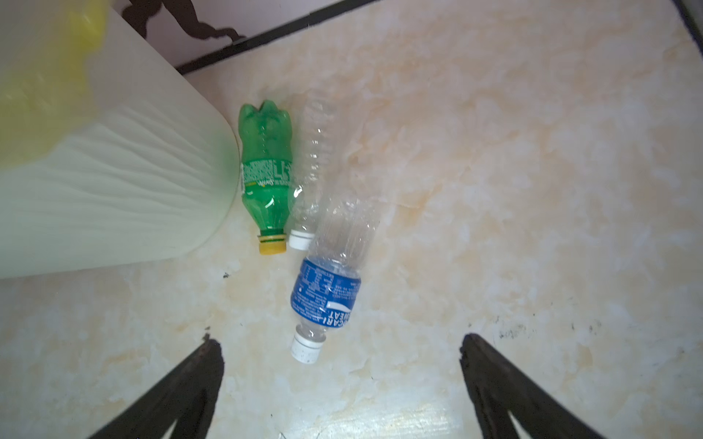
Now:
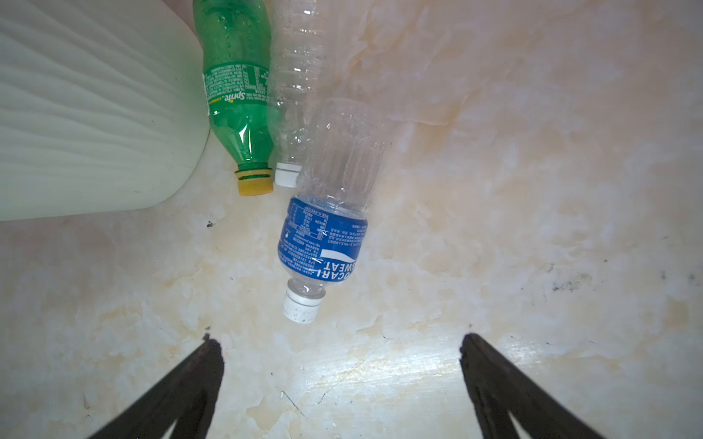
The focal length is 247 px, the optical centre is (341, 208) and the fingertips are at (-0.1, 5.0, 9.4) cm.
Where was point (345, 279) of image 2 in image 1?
[342, 326]
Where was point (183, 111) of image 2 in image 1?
[219, 185]
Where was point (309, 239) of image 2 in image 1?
[318, 293]
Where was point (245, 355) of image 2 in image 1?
[248, 397]
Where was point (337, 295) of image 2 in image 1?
[334, 340]
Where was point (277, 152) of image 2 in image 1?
[292, 222]
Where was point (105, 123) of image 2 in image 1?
[169, 200]
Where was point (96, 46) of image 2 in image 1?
[175, 149]
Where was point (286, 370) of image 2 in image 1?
[285, 411]
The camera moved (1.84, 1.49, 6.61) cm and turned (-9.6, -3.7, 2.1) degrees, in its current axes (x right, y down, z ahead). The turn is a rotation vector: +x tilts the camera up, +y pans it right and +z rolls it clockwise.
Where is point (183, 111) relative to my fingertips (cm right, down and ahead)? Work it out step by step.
Same point in image 1: (219, 185)
Lens distortion: small
Without the rotation = (219, 185) rotated by (9.6, 3.7, -2.1) degrees = (234, 148)
Parallax in x = 234 - 183 = 51 px
Pixels from centre = 234 - 341 = -107 px
Depth = (focal length * move right - pixels from centre * move ahead) / parallax = (247 * 1.84 - (-107) * 6.61) / 51 = (454.48 - (-707.27)) / 51 = 1161.75 / 51 = 22.8 cm
Right of the camera: about -14.6 cm
Down from the camera: about -8.4 cm
Offset = (right, down, depth) - fingertips = (-14.6, -8.4, 22.8) - (-0.1, 5.0, 9.4) = (-14.5, -13.4, 13.4) cm
Between the fingers? no
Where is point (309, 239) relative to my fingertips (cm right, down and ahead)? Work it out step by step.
Same point in image 1: (318, 293)
Lens distortion: small
Without the rotation = (318, 293) rotated by (9.6, 3.7, -2.1) degrees = (337, 249)
Parallax in x = 337 - 309 = 28 px
Pixels from centre = 337 - 341 = -4 px
Depth = (focal length * move right - pixels from centre * move ahead) / parallax = (247 * 1.84 - (-4) * 6.61) / 28 = (454.48 - (-26.44)) / 28 = 480.92 / 28 = 17.2 cm
Right of the camera = (x - centre x) * depth / focal length = (309 - 341) * 17.2 / 247 = -2.2 cm
Down from the camera = (y - centre y) * depth / focal length = (239 - 208) * 17.2 / 247 = 2.2 cm
Offset = (right, down, depth) - fingertips = (-2.2, 2.2, 17.2) - (-0.1, 5.0, 9.4) = (-2.1, -2.8, 7.8) cm
Between the fingers? no
